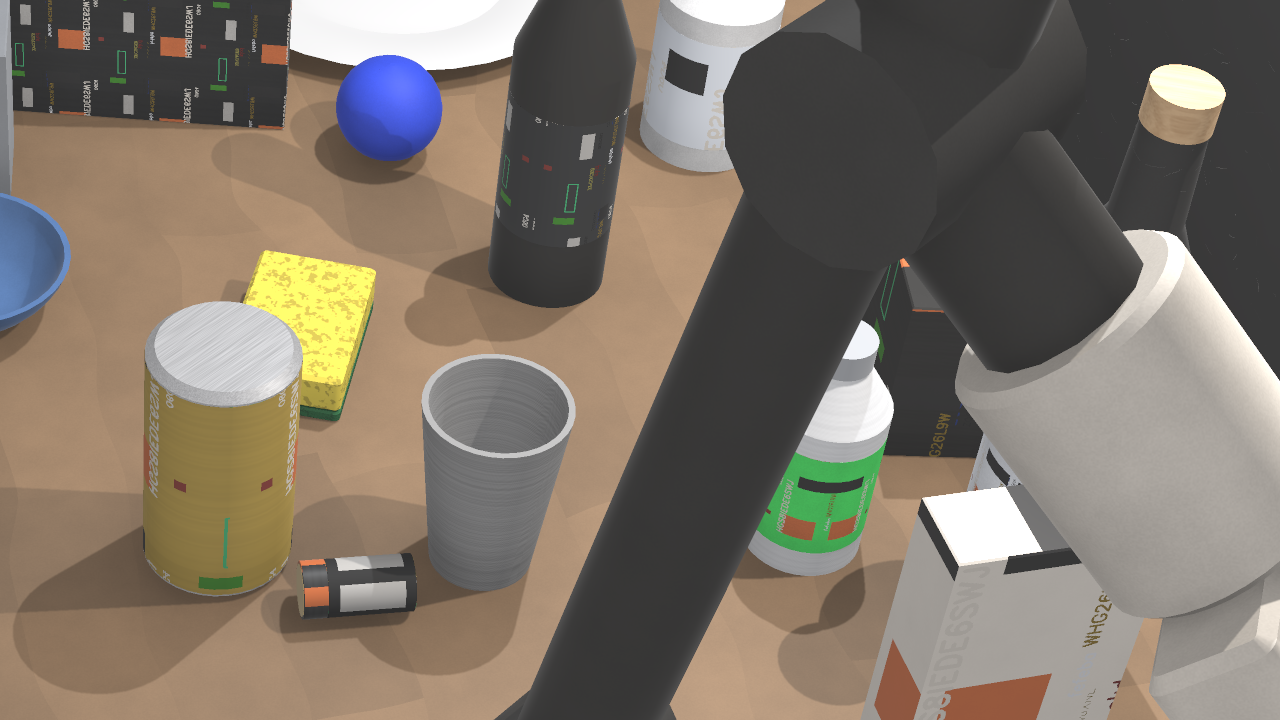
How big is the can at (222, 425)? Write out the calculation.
Real size ≈ 13.2 cm
Opposite edges: (221, 595), (224, 301)
Size in the image = √((224 − 221)² + (595 − 301)²) = 294 px
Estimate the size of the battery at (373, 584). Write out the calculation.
Real size ≈ 5.2 cm
Opposite edges: (297, 590), (416, 581)
Size in the image = √((416 − 297)² + (590 − 581)²) = 119 px
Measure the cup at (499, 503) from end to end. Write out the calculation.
Real size ≈ 10.6 cm
Opposite edges: (499, 354), (499, 588)
Size in the image = 588 − 354 = 234 px
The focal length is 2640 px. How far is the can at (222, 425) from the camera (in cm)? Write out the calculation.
Depth = focal length × real size / size in the image = 2640 × 13.2 / 294 = 118.5 cm
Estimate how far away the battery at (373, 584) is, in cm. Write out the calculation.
Depth = focal length × real size / size in the image = 2640 × 5.2 / 119 = 115.4 cm
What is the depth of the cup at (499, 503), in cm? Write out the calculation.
Depth = focal length × real size / size in the image = 2640 × 10.6 / 234 = 119.6 cm
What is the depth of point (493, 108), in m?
1.47
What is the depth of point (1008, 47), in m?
0.63
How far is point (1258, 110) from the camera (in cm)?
163.5
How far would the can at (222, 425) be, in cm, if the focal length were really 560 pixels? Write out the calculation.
Depth = focal length × real size / size in the image = 560 × 13.2 / 294 = 25.1 cm
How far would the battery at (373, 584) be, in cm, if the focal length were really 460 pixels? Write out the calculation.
Depth = focal length × real size / size in the image = 460 × 5.2 / 119 = 20.1 cm
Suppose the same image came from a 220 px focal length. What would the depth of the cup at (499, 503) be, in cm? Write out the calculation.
Depth = focal length × real size / size in the image = 220 × 10.6 / 234 = 10.0 cm
